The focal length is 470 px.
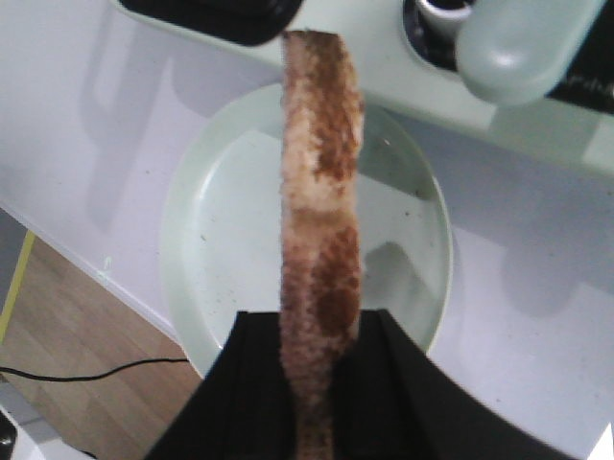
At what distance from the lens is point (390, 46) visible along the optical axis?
0.193 m

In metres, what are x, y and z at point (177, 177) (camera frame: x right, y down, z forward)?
(-0.081, -0.026, 0.301)

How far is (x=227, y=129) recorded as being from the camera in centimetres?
29.3

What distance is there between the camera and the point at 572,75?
0.524ft

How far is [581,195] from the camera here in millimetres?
209

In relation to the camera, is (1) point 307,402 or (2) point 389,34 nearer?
(1) point 307,402

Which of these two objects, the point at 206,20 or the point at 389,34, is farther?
the point at 206,20

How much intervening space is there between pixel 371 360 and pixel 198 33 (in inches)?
7.92

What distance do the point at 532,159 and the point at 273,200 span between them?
141 mm

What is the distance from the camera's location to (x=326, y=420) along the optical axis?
10.3 centimetres

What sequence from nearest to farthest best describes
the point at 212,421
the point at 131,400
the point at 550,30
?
1. the point at 212,421
2. the point at 550,30
3. the point at 131,400

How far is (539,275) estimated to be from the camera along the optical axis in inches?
8.51

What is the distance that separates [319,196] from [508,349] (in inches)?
6.58

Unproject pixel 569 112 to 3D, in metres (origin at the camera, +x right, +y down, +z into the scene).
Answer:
(0.090, -0.036, 0.161)

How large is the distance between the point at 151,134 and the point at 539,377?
0.288 metres

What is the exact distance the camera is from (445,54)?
17.9cm

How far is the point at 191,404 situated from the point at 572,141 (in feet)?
0.479

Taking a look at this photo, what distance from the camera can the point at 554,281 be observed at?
213mm

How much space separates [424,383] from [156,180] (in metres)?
0.288

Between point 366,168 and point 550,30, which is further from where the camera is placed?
point 366,168

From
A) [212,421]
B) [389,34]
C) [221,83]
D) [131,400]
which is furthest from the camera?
[131,400]

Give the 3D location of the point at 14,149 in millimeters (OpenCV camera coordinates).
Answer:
(-262, -63, 432)

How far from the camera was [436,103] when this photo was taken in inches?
7.24
